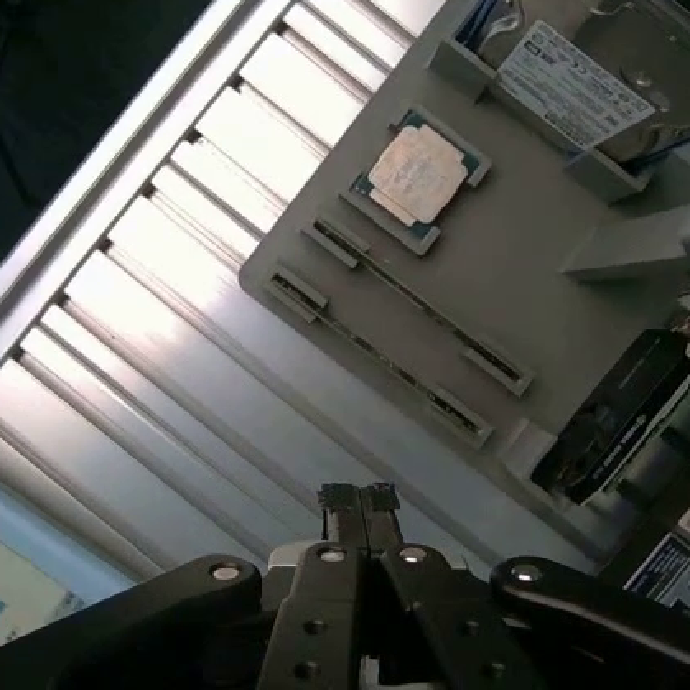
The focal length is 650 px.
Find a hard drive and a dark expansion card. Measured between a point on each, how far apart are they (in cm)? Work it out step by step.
Hard drive: pixel (618, 50), depth ≈ 24.9 cm
Dark expansion card: pixel (618, 420), depth ≈ 29.7 cm
Difference across the image ≈ 15.4 cm
Depth difference = 29.7 − 24.9 = 4.8 cm
Straight-line distance = √(difference across the image² + depth difference²) = √(15.4² + 4.8²) = 16.1 cm
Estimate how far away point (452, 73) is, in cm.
35.0
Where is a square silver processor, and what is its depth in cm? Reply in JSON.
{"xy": [417, 175], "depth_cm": 34.8}
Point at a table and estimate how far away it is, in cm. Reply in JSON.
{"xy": [205, 277], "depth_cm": 37.1}
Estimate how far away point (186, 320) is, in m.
0.372
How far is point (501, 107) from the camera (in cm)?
36.0
